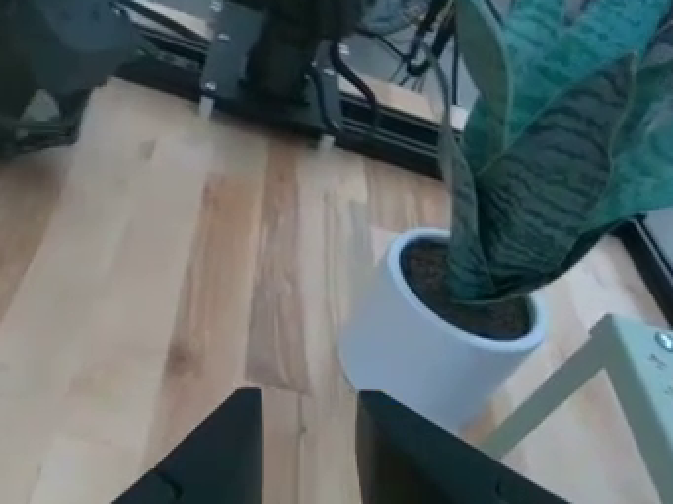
How far must the end effector travel sideways and vertically to aim directly at the plant at (545, 145)? Answer in a sentence. Move 9.9 centimetres right and 3.0 centimetres up to align with the plant at (545, 145).
How far does the hand have to reach forward to get level with the plant at (545, 145)? Tell me briefly. Approx. 14.8 centimetres.
